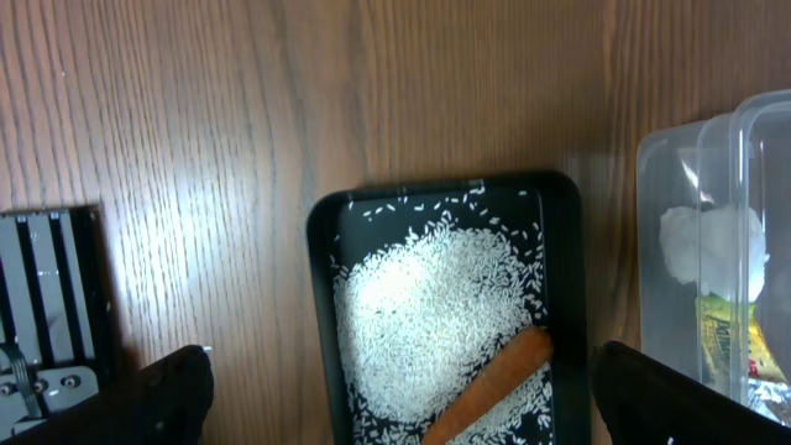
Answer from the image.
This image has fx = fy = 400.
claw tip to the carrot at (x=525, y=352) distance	23.4 cm
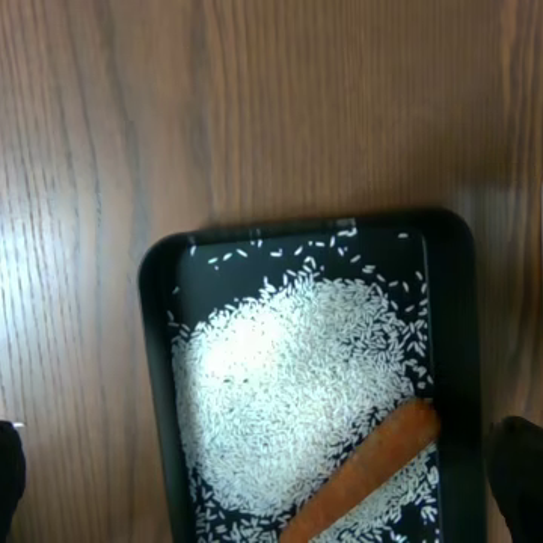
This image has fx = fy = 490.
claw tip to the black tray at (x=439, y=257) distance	24.5 cm
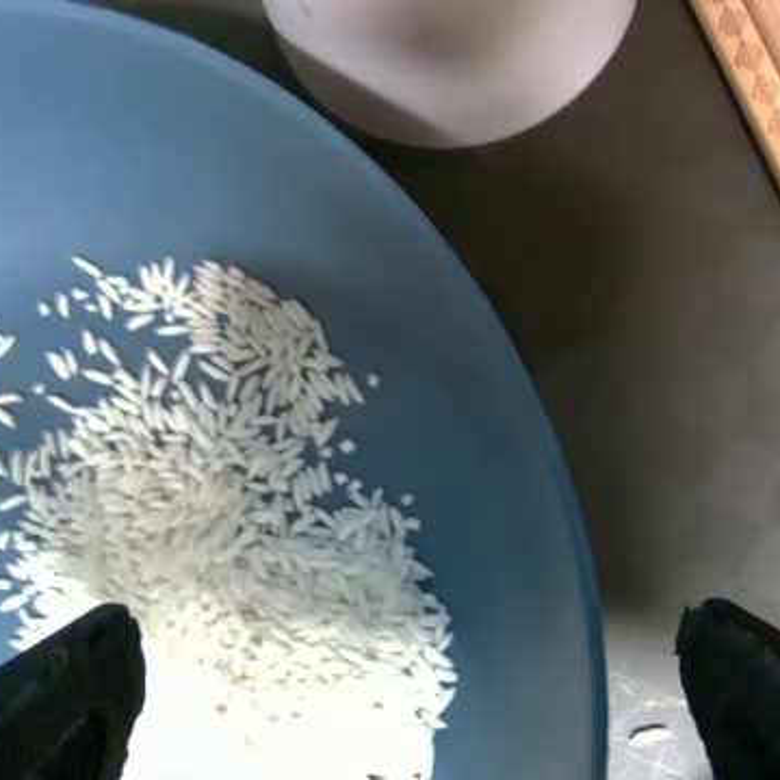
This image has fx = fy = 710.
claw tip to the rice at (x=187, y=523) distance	6.3 cm
